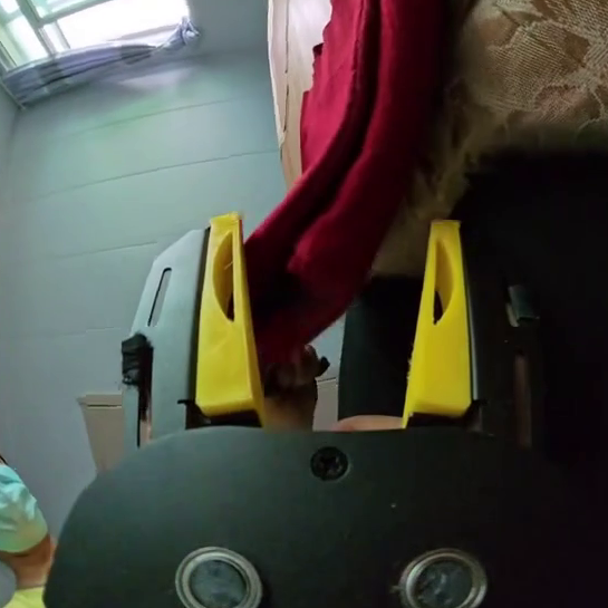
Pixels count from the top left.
Q: I'm checking: pixel (241, 69) further than 4 feet from the camera? Write 1 for yes and 0 for no.
A: 1
Q: What distance separates pixel (134, 59) from the camera, in feet? Digits only.
A: 7.0
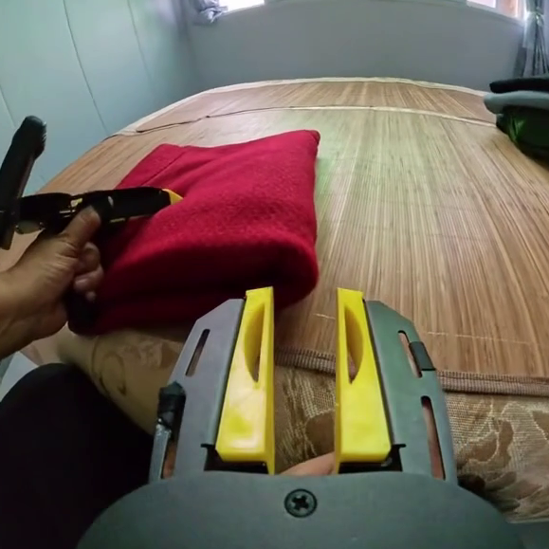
Q: I'm checking: pixel (229, 262) further than 0.4 feet from the camera? Write 1 for yes and 0 for no.
A: 1
Q: What distance separates pixel (276, 163) from the camera, in feet? Digits only.
A: 1.0
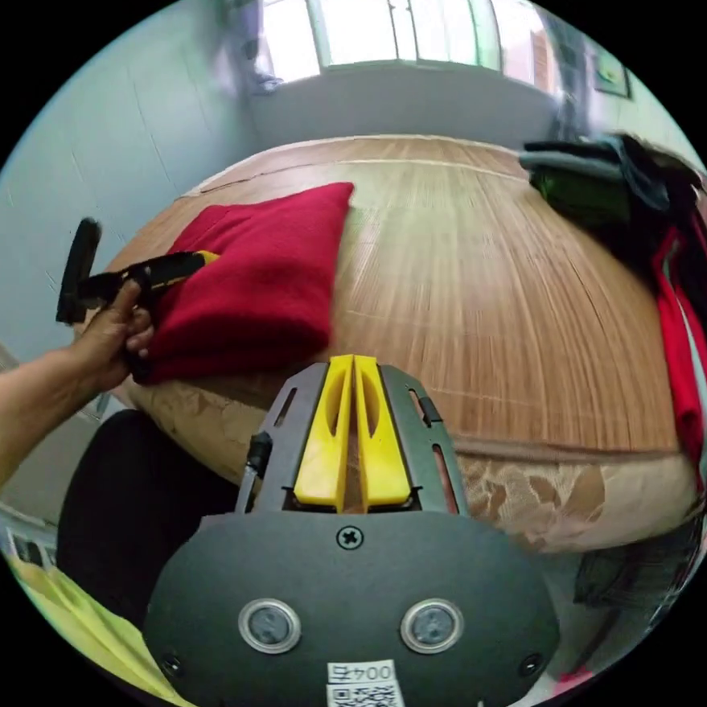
Q: I'm checking: pixel (435, 548) further than 0.06 feet from the camera? Write 1 for yes and 0 for no.
A: 1
Q: What distance separates pixel (384, 306) from the camera, in feet? Digits only.
A: 0.9
